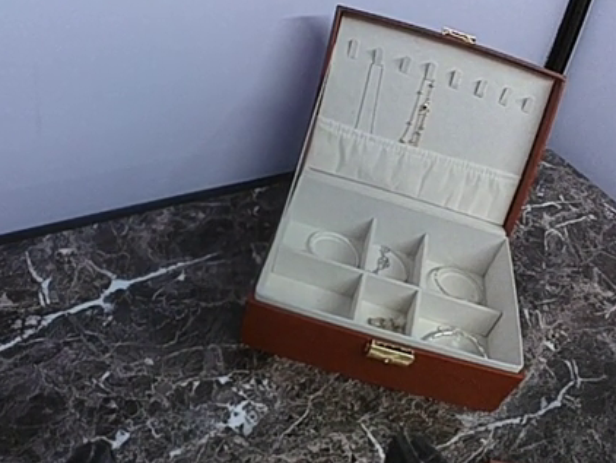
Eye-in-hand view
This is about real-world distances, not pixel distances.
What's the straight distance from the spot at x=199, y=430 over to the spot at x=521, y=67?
~42.3 cm

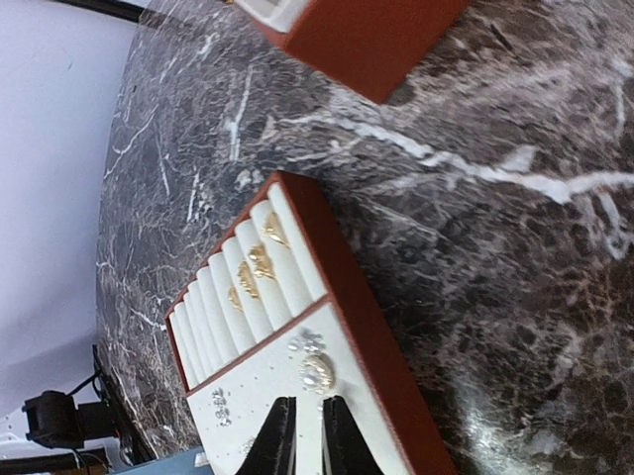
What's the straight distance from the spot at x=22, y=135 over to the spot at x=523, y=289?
~73.4 cm

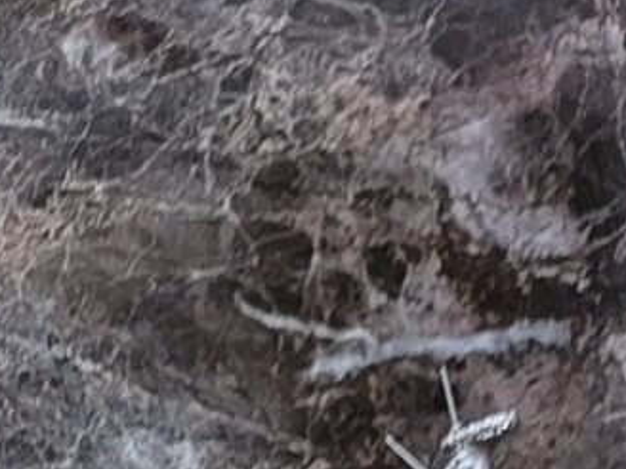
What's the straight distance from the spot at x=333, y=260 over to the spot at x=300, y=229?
~0.8 cm

